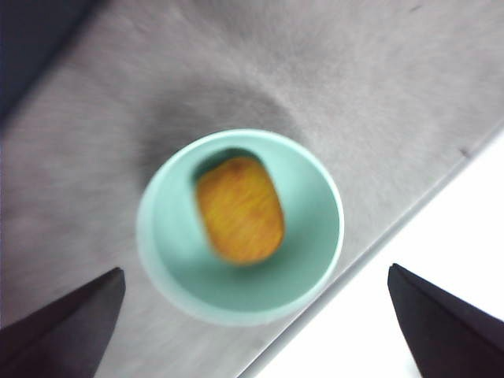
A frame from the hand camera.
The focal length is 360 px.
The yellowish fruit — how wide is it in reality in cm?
approx. 5.2 centimetres
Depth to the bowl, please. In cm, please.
approx. 23.5 centimetres
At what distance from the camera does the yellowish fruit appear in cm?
approx. 22.5 centimetres
